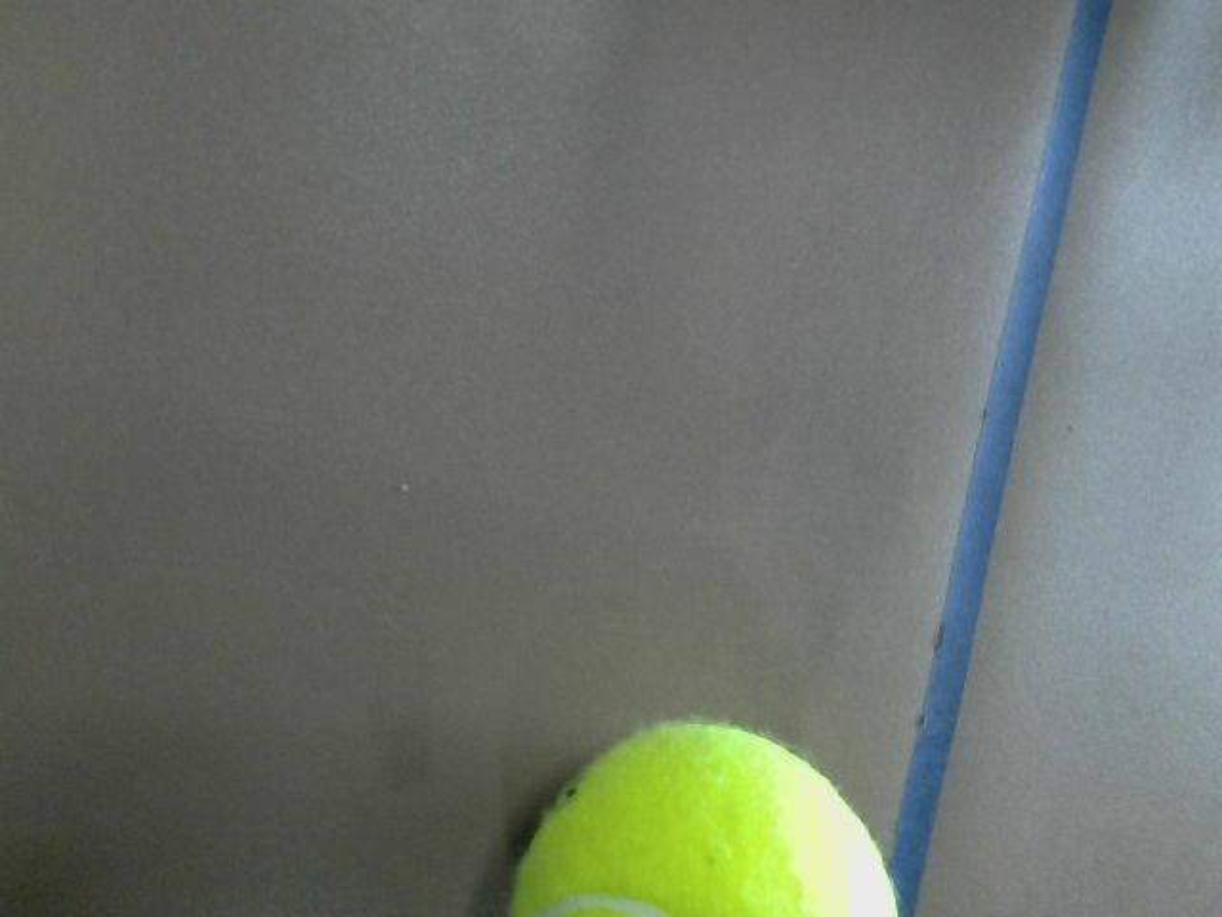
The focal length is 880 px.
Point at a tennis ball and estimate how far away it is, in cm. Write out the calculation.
Location: (697, 820)
Opposite edges: (545, 819), (858, 819)
Span in pixels = 858 − 545 = 313 px
True span ≈ 5.5 cm
Distance from the camera = focal length × true span ÷ span in pixels = 880 × 5.5 ÷ 313 = 15.5 cm
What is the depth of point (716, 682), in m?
0.20
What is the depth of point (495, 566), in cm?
18.5
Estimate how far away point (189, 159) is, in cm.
16.8
